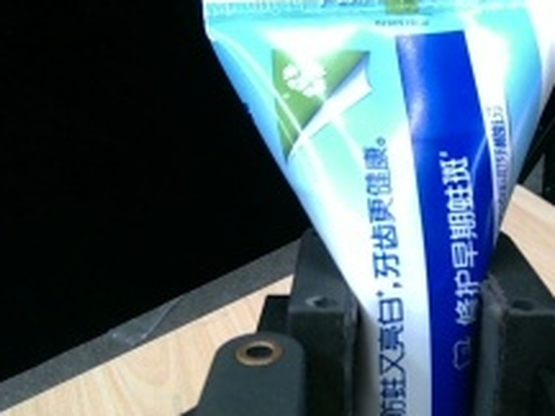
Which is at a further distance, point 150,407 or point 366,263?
point 150,407

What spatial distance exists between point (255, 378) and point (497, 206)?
0.042 m

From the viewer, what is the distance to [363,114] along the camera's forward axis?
0.078 m

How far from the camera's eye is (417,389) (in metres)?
0.080

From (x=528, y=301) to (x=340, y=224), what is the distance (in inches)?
1.10

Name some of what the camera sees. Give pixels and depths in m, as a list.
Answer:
- toothpaste tube [420, 224]: 0.077 m

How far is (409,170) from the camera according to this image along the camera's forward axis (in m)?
0.076

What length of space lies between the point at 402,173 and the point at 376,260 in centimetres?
1.3

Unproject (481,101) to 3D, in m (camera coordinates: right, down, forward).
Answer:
(0.029, -0.015, 0.076)

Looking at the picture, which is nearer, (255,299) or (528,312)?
(528,312)

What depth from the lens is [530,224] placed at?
0.445 metres

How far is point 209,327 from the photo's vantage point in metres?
0.438

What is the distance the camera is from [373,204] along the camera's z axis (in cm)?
7.8

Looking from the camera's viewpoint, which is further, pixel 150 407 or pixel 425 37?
pixel 150 407

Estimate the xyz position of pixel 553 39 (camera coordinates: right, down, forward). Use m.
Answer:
(0.041, -0.025, 0.079)

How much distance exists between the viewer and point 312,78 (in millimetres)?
81

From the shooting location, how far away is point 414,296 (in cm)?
7.8
